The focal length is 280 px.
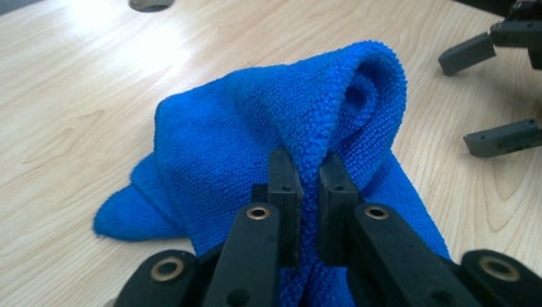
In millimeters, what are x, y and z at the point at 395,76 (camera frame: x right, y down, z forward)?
(45, -28, 100)

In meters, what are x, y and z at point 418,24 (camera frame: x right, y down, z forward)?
(0.169, -0.147, 0.316)

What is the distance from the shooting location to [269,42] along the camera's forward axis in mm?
278

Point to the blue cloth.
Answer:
[269, 122]

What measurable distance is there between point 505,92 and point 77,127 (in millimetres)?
369

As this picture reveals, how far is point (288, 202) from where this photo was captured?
7.7 centimetres

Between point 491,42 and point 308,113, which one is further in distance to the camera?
point 491,42

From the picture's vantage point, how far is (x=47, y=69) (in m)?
0.24

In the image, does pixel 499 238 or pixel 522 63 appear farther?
pixel 522 63

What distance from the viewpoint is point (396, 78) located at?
100 mm

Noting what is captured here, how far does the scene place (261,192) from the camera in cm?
9.0

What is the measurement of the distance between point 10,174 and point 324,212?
0.21 m

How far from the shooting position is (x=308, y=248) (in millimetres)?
89

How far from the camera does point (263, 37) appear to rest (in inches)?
11.13

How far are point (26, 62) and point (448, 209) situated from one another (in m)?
0.36

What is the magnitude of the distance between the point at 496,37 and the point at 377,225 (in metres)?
0.24

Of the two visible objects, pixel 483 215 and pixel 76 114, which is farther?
pixel 76 114

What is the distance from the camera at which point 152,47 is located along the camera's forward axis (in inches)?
10.38
